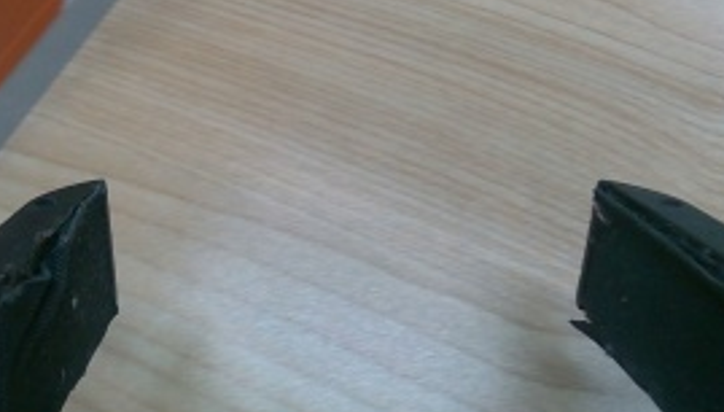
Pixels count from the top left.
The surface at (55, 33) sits 14.4 centimeters from the camera.
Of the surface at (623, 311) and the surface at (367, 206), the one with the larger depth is the surface at (367, 206).
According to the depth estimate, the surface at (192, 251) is 12.6 centimeters from the camera.
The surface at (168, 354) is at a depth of 11.6 centimeters.
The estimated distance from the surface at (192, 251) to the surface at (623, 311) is 8.3 centimeters.
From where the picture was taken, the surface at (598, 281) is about 9.5 centimeters away.
